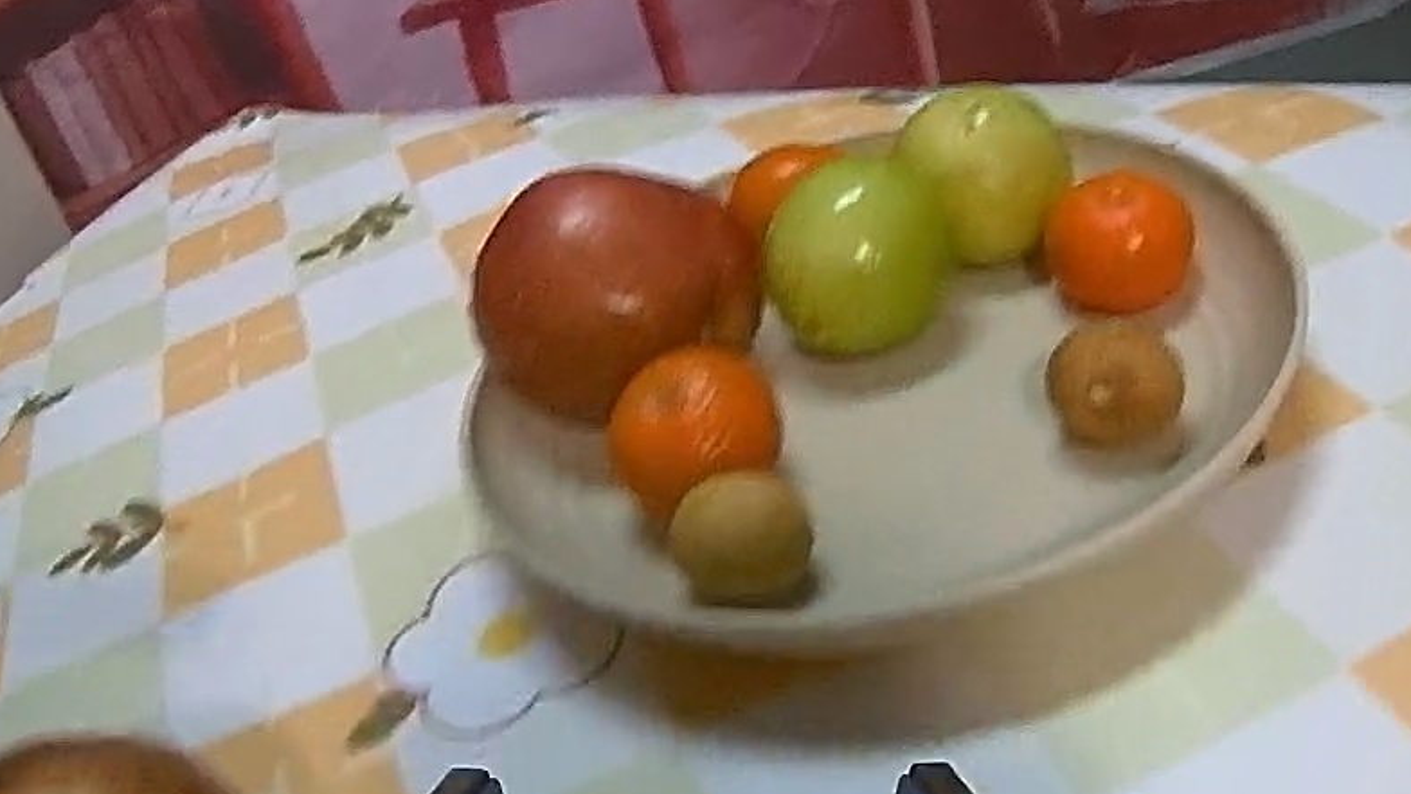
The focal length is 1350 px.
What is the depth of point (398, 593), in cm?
31.5
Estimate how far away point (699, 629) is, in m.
0.24
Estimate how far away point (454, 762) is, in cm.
26.7
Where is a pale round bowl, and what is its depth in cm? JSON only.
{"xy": [945, 494], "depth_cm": 28.2}
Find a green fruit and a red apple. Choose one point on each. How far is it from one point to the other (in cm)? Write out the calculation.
Green fruit: pixel (996, 161), depth ≈ 32.2 cm
Red apple: pixel (596, 274), depth ≈ 30.1 cm
Difference in the image plane ≈ 10.2 cm
Depth difference = 32.2 - 30.1 = 2.1 cm
Distance = sqrt(difference in the image plane^2 + depth difference^2) = sqrt(10.2^2 + 2.1^2) = 10.4 cm
